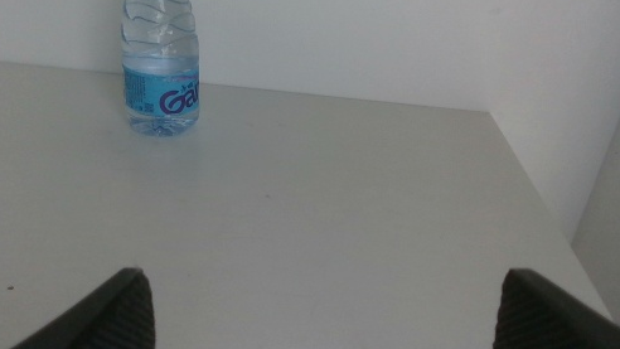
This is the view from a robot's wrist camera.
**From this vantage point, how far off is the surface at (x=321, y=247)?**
392 mm

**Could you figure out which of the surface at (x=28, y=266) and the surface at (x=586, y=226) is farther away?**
The surface at (x=586, y=226)

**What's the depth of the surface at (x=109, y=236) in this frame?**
377 mm

